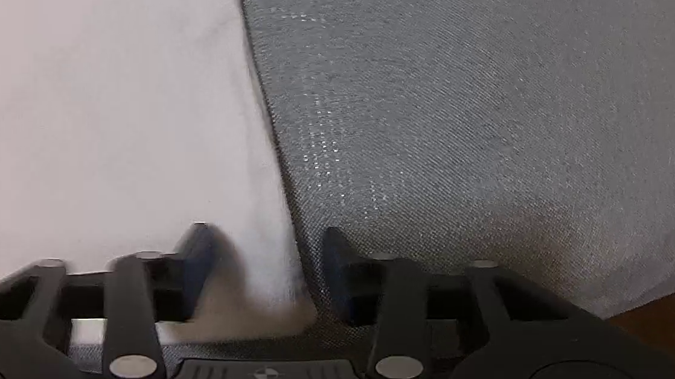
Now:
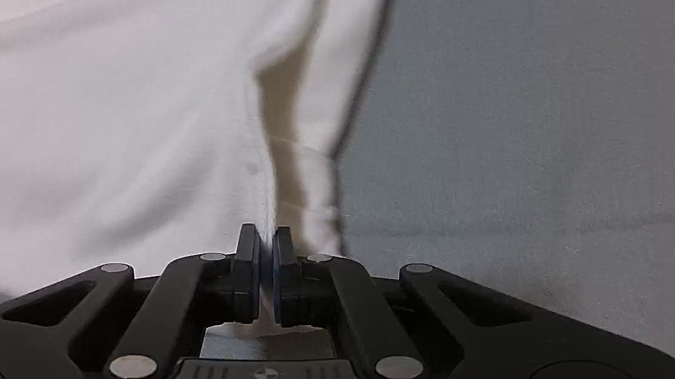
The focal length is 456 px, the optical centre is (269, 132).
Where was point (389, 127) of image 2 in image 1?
out of view
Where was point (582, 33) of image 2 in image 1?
out of view
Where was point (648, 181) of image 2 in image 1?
out of view
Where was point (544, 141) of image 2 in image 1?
out of view
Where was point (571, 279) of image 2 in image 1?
out of view
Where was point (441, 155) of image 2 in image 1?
out of view
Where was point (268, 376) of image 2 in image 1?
on the gripper
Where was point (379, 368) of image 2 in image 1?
on the gripper
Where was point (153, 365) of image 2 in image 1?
on the gripper
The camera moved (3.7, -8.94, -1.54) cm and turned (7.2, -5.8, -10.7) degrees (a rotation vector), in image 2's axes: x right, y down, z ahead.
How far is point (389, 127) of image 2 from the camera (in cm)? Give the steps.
In image 1: out of view, so can't triangulate
Estimated depth: about 23.1 cm
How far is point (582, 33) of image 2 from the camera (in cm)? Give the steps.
In image 1: out of view, so can't triangulate
Estimated depth: about 22.8 cm
